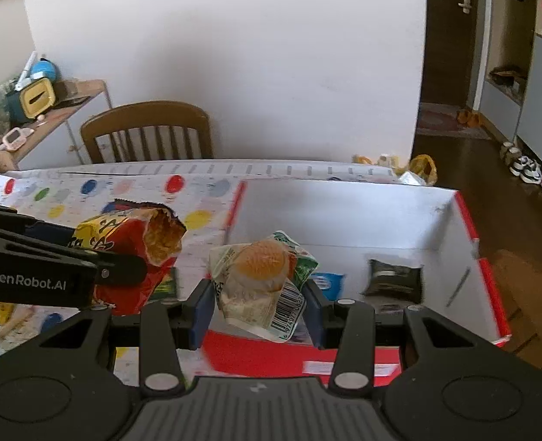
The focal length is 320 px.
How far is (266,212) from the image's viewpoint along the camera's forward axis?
42.4 cm

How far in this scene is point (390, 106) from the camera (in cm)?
114.5

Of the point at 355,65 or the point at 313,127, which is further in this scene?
the point at 313,127

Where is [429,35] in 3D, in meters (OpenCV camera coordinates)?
(1.330, -1.508, 2.126)

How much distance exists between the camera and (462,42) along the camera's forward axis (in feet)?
6.929

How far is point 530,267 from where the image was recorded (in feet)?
1.133

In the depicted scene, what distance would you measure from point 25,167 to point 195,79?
2.316 feet

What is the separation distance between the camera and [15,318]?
360mm

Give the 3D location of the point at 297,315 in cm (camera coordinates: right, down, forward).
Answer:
(1.1, 3.8, 12.7)

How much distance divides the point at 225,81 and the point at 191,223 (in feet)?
2.721

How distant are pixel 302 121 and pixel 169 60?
578 mm

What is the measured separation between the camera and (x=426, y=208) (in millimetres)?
380

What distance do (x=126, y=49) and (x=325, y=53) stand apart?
30.28 inches

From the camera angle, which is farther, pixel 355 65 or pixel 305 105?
pixel 305 105

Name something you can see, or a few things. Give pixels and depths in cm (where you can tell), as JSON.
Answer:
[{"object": "dark green packet", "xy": [392, 278], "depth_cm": 36.4}, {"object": "blue packet", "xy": [328, 284]}]

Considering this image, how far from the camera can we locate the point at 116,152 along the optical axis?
0.965 m

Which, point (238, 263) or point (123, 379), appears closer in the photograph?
point (238, 263)

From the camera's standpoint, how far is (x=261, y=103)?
119.1cm
